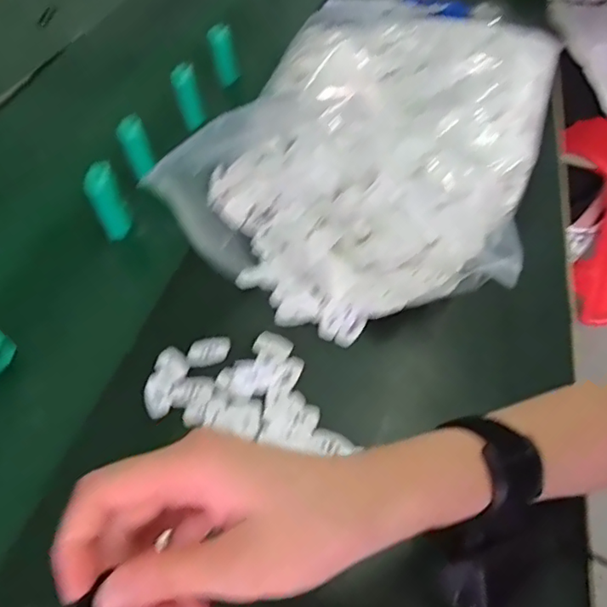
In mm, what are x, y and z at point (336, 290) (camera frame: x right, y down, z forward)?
(27, -11, 469)

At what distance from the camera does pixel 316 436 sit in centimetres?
39.6

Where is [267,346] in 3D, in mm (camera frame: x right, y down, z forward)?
(-28, 34, 446)

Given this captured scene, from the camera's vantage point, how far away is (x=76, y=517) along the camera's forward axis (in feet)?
0.706

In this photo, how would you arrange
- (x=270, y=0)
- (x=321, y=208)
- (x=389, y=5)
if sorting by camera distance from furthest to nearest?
(x=270, y=0) → (x=389, y=5) → (x=321, y=208)

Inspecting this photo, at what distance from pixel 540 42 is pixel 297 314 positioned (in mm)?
451

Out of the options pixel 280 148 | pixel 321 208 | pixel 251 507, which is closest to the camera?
pixel 251 507

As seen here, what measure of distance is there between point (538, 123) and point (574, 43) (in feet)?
1.664

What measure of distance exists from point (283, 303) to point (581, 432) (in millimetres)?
241

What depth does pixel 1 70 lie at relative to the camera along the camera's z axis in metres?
1.001

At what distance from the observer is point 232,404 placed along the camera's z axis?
0.419m

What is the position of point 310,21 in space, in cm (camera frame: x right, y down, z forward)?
(1.0, -37.3, 73.9)

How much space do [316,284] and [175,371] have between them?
134 millimetres

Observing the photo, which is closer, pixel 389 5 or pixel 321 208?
pixel 321 208

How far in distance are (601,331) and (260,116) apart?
1139mm

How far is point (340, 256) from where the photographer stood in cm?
49.0

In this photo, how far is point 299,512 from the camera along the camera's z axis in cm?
22.0

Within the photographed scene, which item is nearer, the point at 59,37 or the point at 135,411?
the point at 135,411

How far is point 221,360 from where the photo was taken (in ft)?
1.466

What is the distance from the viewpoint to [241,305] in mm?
471

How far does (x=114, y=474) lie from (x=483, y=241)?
14.09 inches

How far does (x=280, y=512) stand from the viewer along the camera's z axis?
218 mm

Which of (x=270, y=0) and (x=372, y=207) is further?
(x=270, y=0)
